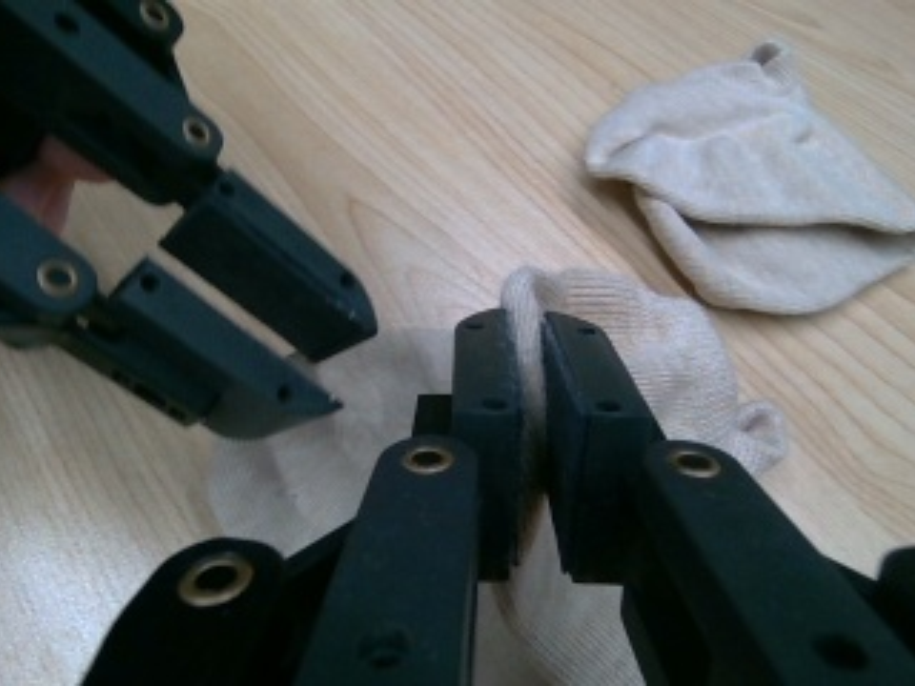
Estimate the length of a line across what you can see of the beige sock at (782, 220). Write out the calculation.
Physical size ≈ 8.3 cm
Opposite edges: (669, 84), (845, 295)
Size in the image = √((845 − 669)² + (295 − 84)²) = 275 px
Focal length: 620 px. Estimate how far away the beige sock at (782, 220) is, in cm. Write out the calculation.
Distance from the camera = focal length × physical size / size in the image = 620 × 8.3 / 275 = 18.7 cm
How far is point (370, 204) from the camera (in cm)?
18.4
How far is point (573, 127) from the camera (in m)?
0.211
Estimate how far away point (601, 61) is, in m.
0.234
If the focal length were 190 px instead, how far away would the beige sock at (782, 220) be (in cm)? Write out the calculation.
Distance from the camera = focal length × physical size / size in the image = 190 × 8.3 / 275 = 5.7 cm
